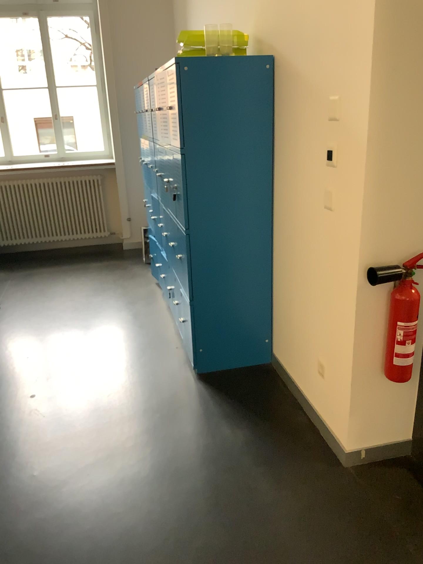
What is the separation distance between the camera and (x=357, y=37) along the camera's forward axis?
5.21 ft

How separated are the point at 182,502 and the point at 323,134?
160cm

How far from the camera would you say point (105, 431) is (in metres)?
2.36

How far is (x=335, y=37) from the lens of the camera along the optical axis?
5.72 ft

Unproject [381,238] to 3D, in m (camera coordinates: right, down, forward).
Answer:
(0.64, -0.14, 1.76)

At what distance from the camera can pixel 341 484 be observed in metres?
1.97

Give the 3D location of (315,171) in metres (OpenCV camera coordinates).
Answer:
(0.45, -0.45, 2.06)

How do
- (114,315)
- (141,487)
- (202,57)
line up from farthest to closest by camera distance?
(114,315), (202,57), (141,487)

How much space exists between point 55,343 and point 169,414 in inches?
48.6

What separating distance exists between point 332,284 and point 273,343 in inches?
38.2

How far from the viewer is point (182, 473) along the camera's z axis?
206 centimetres

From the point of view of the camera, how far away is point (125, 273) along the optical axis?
4.75 meters

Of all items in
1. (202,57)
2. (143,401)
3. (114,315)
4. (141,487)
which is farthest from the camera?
(114,315)

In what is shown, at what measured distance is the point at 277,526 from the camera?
70.2 inches

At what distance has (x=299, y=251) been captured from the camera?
7.70 feet

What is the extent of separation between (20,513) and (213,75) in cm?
214

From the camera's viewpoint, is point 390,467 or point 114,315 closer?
point 390,467

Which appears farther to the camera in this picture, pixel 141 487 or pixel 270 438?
pixel 270 438

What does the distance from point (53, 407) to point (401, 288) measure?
188 centimetres

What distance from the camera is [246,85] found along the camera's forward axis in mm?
2381

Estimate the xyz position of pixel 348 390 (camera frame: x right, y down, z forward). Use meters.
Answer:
(0.56, 0.47, 1.94)

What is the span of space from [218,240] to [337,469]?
1279 mm
